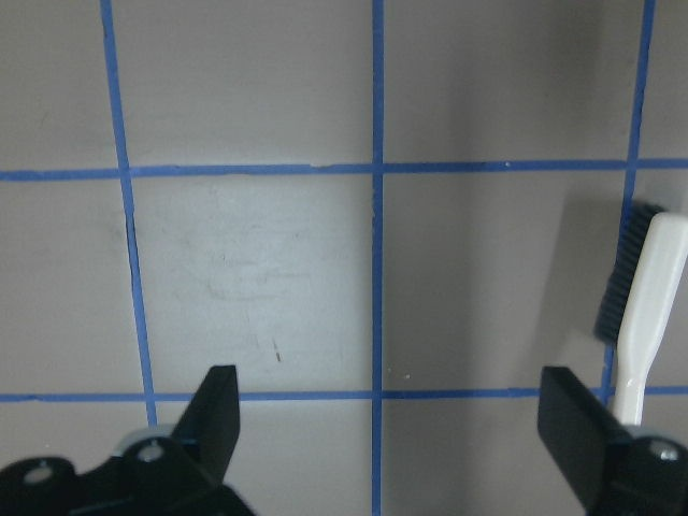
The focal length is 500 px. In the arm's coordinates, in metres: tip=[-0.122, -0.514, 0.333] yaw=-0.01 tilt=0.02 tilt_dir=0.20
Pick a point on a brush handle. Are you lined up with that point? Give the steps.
Brush handle: pixel (664, 247)
Going straight down, the gripper lands at: (364, 227)
Offset right in the image ~ 0.257 m
Offset up in the image ~ -0.012 m
Image right, in the arm's axes = (cos(yaw), sin(yaw)) = (cos(-0.01), sin(-0.01)) = (1.000, -0.010)
Image up, in the arm's axes = (-sin(yaw), cos(yaw)) = (0.010, 1.000)
Move = offset right * image right + offset up * image up = 0.257 * (1.000, -0.010) + (-0.012) * (0.010, 1.000) = (0.257, -0.015) m
New position = tip + move = (-0.122, -0.514) + (0.257, -0.015) = (0.135, -0.529) m
Length of the move = sqrt(0.257**2 + (-0.015)**2) = 0.257 m
Lined up (within 0.02 m)? 0.257 >= 0.02, so no
